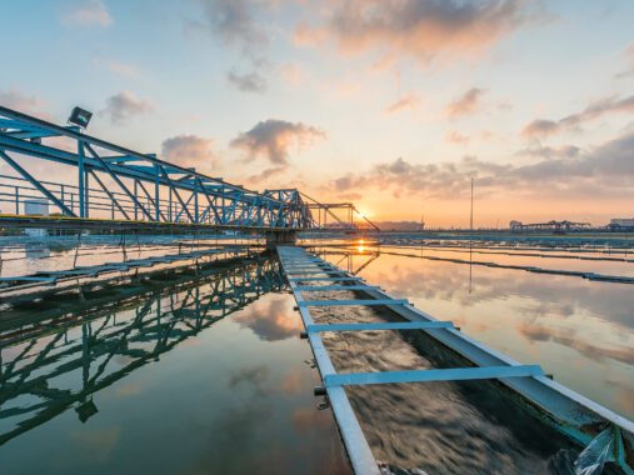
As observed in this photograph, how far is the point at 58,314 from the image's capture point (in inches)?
299

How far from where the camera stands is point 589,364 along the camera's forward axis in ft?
17.3

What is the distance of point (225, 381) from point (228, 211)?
25.3 m

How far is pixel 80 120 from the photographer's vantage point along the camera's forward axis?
12.4 metres

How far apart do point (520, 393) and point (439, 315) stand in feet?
14.6

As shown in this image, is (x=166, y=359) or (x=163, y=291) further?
(x=163, y=291)

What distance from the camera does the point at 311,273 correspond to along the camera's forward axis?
1440 centimetres

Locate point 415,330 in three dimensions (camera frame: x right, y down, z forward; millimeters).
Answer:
(2181, 2085, 6822)

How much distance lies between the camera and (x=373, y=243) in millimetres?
59663

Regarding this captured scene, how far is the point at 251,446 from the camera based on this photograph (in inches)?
118

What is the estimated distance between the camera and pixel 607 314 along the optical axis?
871 cm

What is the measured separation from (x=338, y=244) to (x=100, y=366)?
169 ft

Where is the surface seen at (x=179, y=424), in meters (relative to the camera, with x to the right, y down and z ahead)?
(-1.54, 2.10, 3.31)

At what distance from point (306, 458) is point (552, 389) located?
289 centimetres

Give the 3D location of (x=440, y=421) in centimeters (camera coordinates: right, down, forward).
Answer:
(145, 218, 362)

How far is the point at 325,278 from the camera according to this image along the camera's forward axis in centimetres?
1272

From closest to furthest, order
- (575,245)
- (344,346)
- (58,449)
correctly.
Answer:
(58,449) < (344,346) < (575,245)

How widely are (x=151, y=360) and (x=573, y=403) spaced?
5756mm

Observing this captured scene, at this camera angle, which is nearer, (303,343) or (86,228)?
(303,343)

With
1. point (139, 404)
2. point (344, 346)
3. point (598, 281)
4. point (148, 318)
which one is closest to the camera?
point (139, 404)

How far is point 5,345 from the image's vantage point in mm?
5475

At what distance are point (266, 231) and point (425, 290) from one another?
26.0 meters

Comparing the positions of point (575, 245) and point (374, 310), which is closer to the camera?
point (374, 310)
